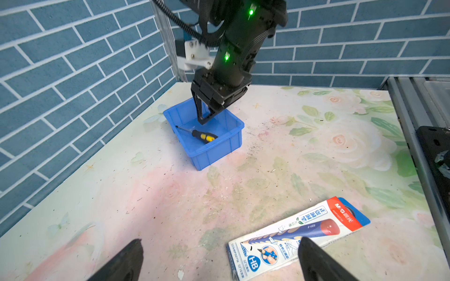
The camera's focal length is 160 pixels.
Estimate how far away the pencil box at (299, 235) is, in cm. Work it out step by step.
Real size: about 20.2 cm
Opposite edges: (231, 265), (358, 210)
Size in pixels = sqrt((358 - 231)^2 + (265 - 210)^2) = 138 px
Distance = focal length * real size / size in pixels = 160 * 20.2 / 138 = 23.4 cm
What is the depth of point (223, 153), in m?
0.346
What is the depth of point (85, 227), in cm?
30.0
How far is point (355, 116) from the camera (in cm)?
37.7
